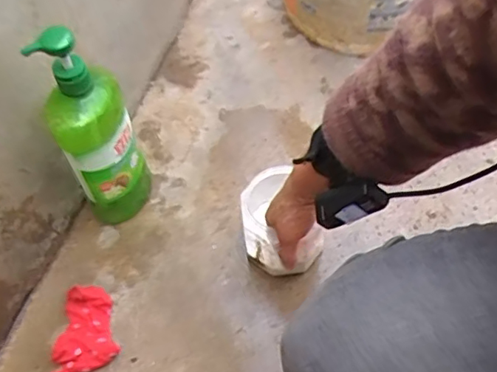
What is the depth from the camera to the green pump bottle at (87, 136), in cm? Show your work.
Opposite edges: (51, 26), (122, 223)
True size parallel to the image plane ≈ 24.4 cm
Size in the image = √((122 - 51)² + (223 - 26)²) = 209 px
Focal length ≈ 560 px
Distance from the camera = focal length × true size / size in the image = 560 × 24.4 / 209 = 65.4 cm
